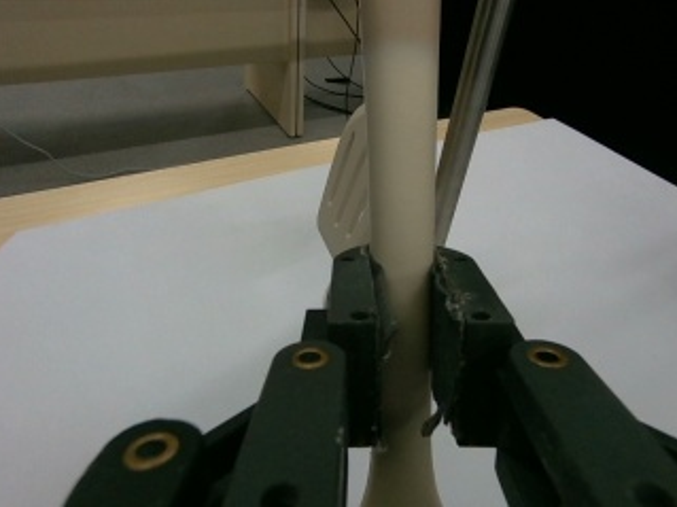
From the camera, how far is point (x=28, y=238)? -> roughly 16.2 in
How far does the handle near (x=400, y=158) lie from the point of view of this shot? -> roughly 3.5 in
